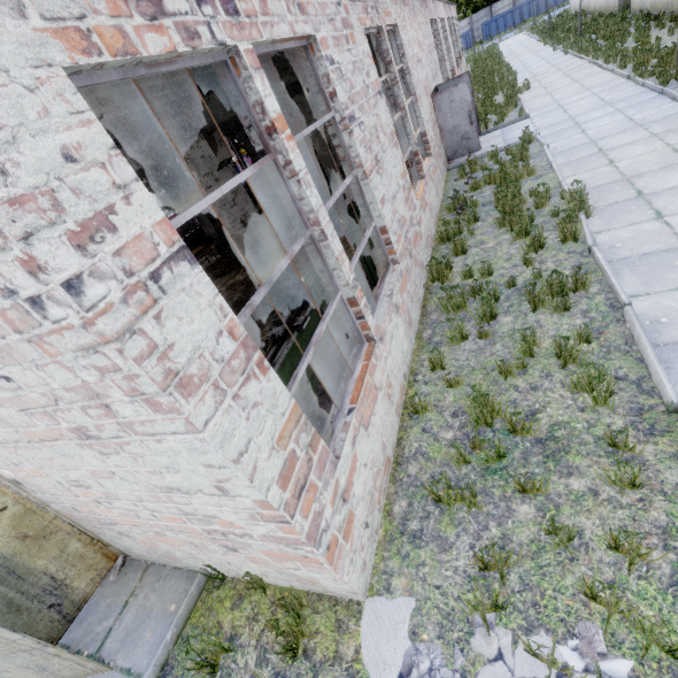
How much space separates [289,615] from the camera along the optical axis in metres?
3.29

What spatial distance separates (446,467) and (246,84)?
167 inches

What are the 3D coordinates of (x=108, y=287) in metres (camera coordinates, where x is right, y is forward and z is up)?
(-1.09, 1.76, 0.24)

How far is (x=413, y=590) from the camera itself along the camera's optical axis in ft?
10.9

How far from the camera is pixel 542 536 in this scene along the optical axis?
3.21 metres

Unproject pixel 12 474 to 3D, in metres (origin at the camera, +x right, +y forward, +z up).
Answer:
(-3.33, 3.81, -1.38)

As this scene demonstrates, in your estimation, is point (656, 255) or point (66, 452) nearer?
point (66, 452)

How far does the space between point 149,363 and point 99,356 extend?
25 centimetres

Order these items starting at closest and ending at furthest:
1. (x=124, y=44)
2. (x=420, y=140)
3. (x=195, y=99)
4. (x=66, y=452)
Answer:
(x=124, y=44), (x=66, y=452), (x=195, y=99), (x=420, y=140)

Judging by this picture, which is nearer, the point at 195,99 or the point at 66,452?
the point at 66,452

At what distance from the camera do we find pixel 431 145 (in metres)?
10.6

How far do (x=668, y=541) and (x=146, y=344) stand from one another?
4004 mm

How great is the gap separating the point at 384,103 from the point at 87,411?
6876 mm

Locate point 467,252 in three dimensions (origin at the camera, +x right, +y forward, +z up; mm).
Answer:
(2670, 7595, 1801)

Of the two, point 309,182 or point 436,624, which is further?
point 309,182

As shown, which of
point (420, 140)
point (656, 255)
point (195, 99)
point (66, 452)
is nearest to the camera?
point (66, 452)

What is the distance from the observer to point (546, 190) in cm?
778

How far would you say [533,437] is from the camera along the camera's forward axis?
3.96 meters

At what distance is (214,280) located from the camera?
13.7 m

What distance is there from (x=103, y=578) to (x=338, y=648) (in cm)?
344

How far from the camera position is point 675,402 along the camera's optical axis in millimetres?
3468

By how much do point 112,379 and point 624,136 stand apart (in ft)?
39.3

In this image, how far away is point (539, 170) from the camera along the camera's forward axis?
9437 millimetres
